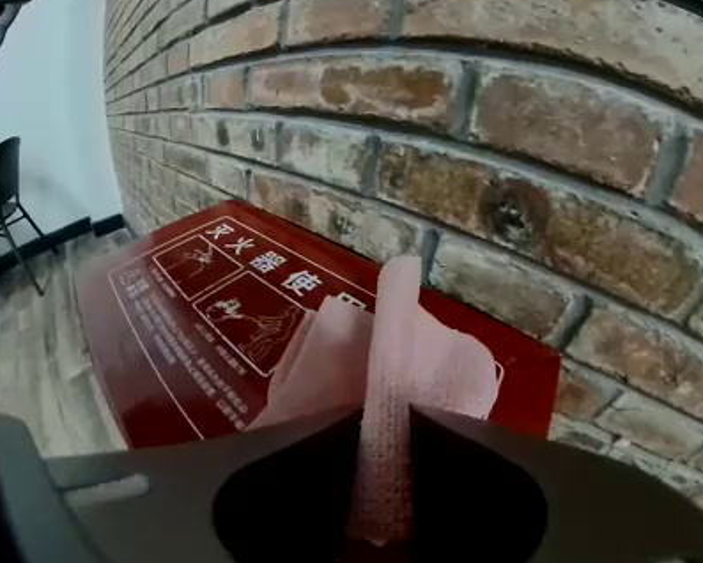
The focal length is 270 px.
line length the box @ (186, 310) to the cloth @ (395, 356) = 14.2 cm
the spot at pixel (599, 399) to the spot at pixel (523, 277) straight line = 11.7 cm
the box @ (186, 310) vs the cloth @ (395, 356) nearer = The cloth
line length the spot at pixel (496, 252) to the spot at pixel (386, 110) = 12.5 cm
estimated 3D distance, the spot at pixel (385, 100) to the spot at pixel (611, 146) = 14.5 cm
depth to the spot at pixel (611, 146) = 8.9 cm
the spot at pixel (386, 110) distance to camera = 16.7 cm
